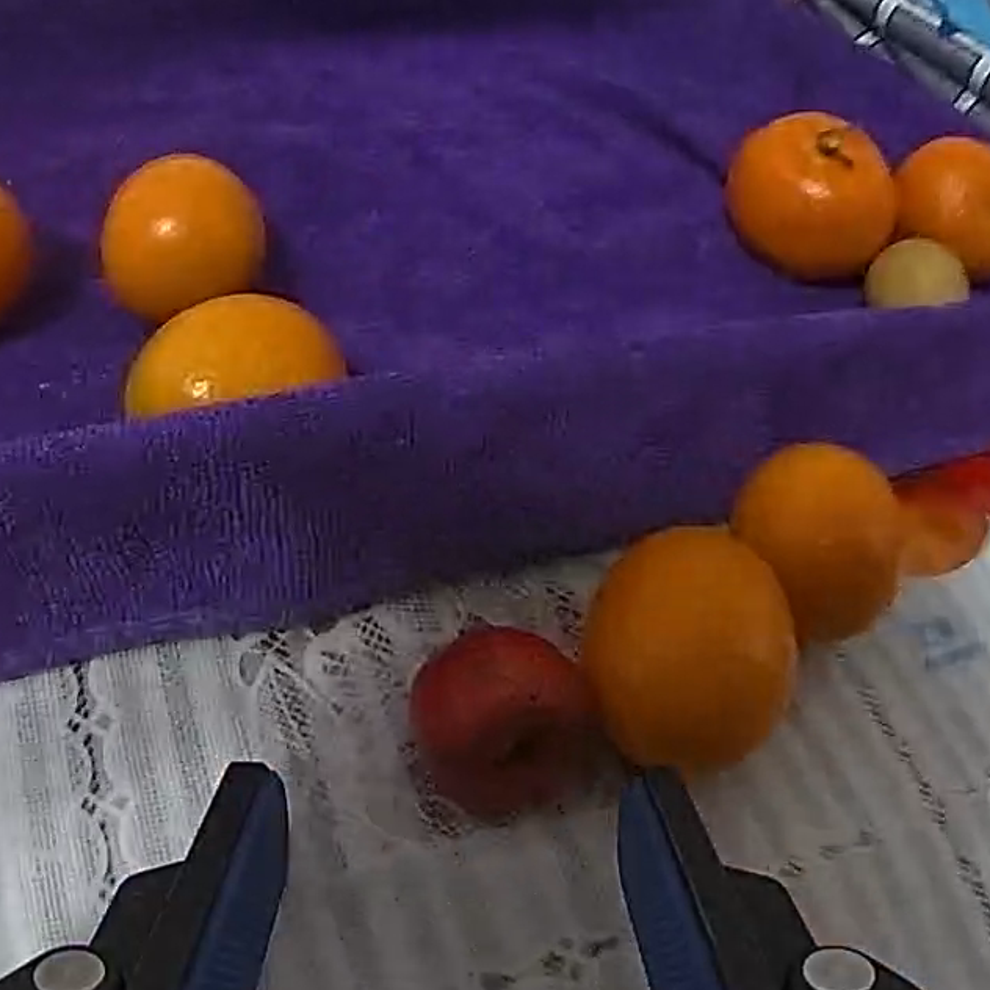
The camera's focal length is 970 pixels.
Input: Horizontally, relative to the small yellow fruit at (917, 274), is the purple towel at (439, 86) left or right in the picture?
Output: left
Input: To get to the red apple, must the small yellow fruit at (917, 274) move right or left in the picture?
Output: left
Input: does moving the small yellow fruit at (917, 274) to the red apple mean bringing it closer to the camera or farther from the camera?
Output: closer
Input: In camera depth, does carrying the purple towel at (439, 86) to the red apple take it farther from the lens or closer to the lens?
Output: closer
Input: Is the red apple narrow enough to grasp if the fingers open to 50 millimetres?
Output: yes
